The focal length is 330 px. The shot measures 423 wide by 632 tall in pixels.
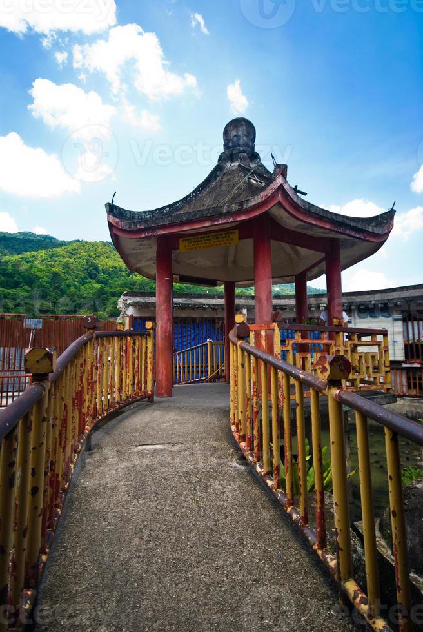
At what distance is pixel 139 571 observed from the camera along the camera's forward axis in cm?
164

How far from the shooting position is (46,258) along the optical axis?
49281mm

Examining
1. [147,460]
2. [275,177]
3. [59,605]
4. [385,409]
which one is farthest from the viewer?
[275,177]

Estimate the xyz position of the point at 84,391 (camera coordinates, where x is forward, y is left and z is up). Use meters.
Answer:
(3.10, 1.18, -0.71)

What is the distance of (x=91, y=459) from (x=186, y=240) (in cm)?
424

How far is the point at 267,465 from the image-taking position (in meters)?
2.37

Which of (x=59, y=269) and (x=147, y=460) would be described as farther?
(x=59, y=269)

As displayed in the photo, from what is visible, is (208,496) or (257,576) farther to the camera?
(208,496)

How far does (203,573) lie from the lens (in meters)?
1.62

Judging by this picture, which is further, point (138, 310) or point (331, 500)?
point (138, 310)

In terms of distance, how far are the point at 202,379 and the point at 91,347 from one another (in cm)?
733

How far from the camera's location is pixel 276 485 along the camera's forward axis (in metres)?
2.22

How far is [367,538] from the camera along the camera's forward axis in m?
1.28

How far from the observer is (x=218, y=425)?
12.2ft

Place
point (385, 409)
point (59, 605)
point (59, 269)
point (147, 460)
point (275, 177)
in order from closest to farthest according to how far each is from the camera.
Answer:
point (385, 409) < point (59, 605) < point (147, 460) < point (275, 177) < point (59, 269)

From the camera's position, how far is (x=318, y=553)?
5.29 feet

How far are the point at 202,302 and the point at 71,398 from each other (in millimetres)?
12461

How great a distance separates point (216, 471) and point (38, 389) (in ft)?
5.42

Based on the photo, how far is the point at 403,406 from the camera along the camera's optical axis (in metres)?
10.4

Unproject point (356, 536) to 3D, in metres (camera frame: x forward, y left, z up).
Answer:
(2.54, -1.11, -1.69)

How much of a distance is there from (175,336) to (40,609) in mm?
11335

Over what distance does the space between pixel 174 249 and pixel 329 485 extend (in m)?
4.69

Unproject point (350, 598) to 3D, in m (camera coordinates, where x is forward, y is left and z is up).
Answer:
(1.33, -0.56, -1.13)
